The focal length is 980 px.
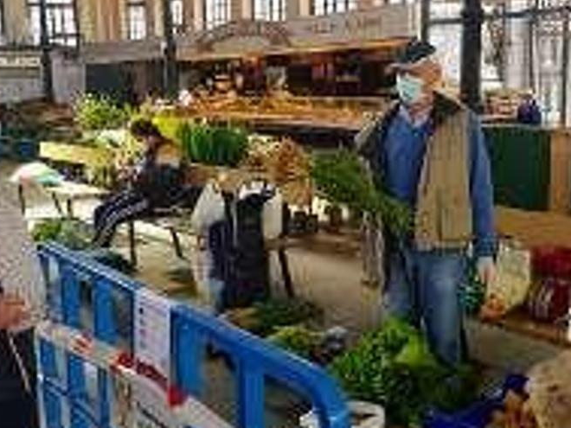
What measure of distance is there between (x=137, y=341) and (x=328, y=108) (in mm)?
10156

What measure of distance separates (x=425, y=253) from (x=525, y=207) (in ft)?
8.44

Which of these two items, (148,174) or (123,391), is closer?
(123,391)

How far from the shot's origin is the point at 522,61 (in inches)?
716

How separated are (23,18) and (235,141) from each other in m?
23.4

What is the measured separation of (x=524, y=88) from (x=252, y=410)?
14470 mm

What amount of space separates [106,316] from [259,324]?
2.80 meters

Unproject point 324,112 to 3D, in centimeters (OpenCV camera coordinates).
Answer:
(52, -133, 1281)

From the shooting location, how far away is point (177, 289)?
8.01 metres

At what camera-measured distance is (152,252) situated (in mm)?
9678

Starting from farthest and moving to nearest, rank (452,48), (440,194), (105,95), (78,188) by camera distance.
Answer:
(105,95)
(452,48)
(78,188)
(440,194)

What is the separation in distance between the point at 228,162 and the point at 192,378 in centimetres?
509

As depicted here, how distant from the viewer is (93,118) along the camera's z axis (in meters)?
12.0

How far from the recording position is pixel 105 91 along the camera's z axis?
959 inches

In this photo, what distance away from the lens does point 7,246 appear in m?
2.96

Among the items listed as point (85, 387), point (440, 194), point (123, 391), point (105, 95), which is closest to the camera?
point (123, 391)

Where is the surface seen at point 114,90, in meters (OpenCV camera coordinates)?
(-4.23, -3.07, 24.06)

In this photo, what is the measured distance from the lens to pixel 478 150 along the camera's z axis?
16.4ft

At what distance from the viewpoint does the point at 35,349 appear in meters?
3.33

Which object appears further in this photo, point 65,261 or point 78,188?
point 78,188

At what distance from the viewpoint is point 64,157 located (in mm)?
12341

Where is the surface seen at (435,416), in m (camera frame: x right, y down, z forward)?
(0.65, 0.87, 4.23)

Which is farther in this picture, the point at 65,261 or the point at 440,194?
the point at 440,194
